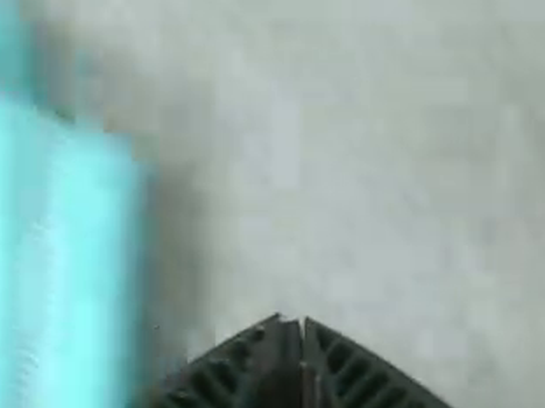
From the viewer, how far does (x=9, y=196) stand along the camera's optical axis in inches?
6.06

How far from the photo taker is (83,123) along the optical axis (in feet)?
0.579

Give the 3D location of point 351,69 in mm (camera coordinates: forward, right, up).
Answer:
(174, 17, 29)

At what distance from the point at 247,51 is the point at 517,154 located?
0.064m

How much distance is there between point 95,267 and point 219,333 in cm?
3.7

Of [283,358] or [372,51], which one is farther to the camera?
[372,51]

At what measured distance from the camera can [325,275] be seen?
180 mm

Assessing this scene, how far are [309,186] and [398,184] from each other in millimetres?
20

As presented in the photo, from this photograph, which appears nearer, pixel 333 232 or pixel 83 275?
pixel 83 275

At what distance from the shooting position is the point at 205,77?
0.175 m

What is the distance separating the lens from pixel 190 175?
0.178m

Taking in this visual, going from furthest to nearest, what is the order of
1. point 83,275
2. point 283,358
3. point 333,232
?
point 333,232
point 83,275
point 283,358

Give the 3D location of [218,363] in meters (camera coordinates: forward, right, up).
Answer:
(0.116, -0.008, -0.023)

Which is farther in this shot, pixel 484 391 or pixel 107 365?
pixel 484 391

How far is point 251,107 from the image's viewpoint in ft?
0.575

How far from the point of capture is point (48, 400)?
160 millimetres

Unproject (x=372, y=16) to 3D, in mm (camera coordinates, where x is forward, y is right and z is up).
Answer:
(172, 22, 40)

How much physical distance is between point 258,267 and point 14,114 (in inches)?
2.36

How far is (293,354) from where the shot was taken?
0.124 m

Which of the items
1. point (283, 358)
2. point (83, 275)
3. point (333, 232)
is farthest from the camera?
point (333, 232)

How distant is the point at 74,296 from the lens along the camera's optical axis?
159mm

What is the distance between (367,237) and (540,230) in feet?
0.131

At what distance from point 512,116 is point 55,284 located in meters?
0.103
